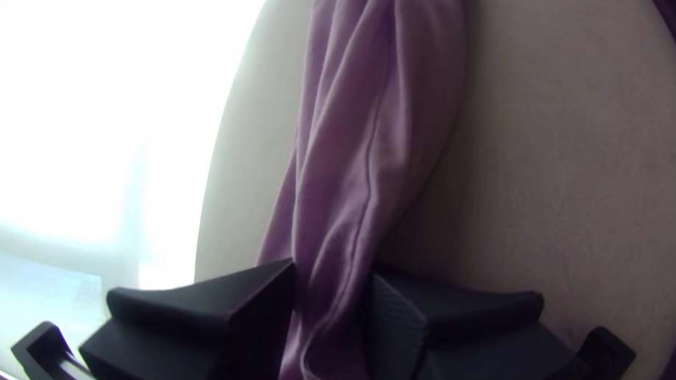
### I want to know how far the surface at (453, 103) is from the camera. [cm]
7.1 centimetres.

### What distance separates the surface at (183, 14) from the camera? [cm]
41.2 centimetres.

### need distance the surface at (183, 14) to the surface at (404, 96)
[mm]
640 millimetres.

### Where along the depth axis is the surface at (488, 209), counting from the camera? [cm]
6.0 centimetres.

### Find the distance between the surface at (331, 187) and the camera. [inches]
3.6 inches.

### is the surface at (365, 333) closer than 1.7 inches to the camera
No.

